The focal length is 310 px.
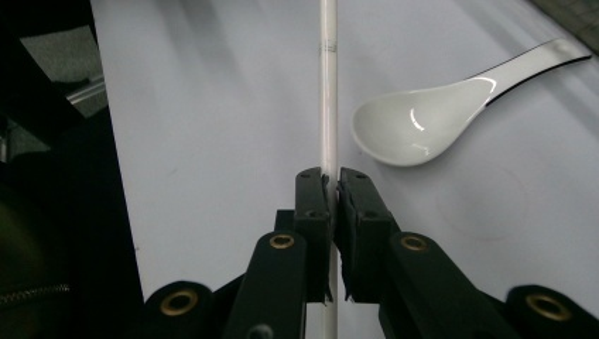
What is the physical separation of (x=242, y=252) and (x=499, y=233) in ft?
0.387

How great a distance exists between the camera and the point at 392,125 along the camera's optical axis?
0.163m

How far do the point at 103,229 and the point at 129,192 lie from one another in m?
0.061

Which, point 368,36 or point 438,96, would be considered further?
point 368,36

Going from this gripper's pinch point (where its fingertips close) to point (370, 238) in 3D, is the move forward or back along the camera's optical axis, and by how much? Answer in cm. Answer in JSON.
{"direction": "back", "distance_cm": 3.8}

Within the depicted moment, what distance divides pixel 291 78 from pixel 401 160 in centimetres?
8.5

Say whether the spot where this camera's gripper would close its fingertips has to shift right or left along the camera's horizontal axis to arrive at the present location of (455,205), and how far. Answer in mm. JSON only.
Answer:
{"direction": "right", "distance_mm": 64}

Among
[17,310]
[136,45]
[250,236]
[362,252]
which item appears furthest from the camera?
[136,45]

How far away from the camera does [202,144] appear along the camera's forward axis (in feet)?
0.592

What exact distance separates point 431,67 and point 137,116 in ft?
0.600

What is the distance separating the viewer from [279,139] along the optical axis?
0.566 feet

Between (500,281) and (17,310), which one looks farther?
(17,310)

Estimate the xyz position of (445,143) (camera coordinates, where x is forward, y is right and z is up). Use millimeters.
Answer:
(146, 71, 13)

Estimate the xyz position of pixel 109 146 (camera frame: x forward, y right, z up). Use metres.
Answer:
(0.253, -0.157, 0.020)

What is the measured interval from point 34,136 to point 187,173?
0.337 metres

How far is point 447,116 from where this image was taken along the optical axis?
0.156 metres

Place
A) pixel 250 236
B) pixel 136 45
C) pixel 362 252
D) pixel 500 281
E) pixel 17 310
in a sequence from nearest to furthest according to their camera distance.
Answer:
pixel 362 252 → pixel 500 281 → pixel 250 236 → pixel 17 310 → pixel 136 45

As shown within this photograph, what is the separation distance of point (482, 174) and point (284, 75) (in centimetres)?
12.2

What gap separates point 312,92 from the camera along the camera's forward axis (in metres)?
0.180

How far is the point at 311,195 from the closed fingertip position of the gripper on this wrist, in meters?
0.026

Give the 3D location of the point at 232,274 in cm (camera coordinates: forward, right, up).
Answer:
(14.8, -3.2, -5.0)

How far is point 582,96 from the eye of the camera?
0.150 meters

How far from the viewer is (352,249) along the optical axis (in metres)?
0.078

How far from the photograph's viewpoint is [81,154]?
0.256m

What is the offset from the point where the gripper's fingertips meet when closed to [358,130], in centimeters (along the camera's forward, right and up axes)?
(4.0, 2.1, 2.8)

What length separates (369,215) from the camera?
7.7 cm
